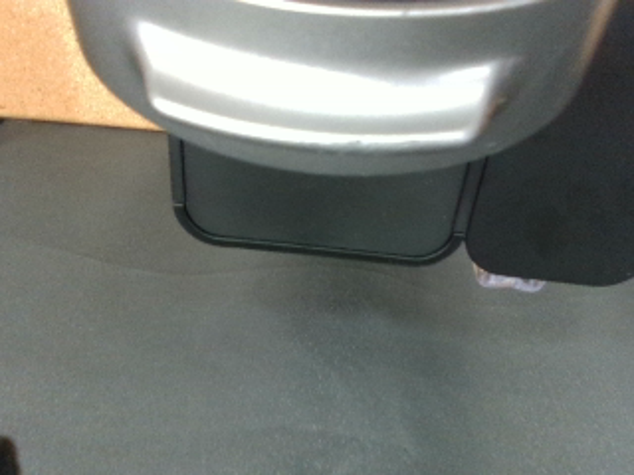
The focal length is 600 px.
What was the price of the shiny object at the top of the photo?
The price of the shiny object cannot be determined from the photo.
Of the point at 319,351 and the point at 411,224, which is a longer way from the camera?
point at 319,351
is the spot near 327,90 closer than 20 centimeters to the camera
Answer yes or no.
Yes.
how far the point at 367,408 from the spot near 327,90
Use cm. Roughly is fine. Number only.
24
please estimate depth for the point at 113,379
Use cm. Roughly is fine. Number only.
32
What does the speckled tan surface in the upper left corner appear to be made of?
The speckled tan surface appears to be made of cork or particle board.
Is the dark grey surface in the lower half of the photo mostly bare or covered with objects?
The dark grey surface is mostly bare.
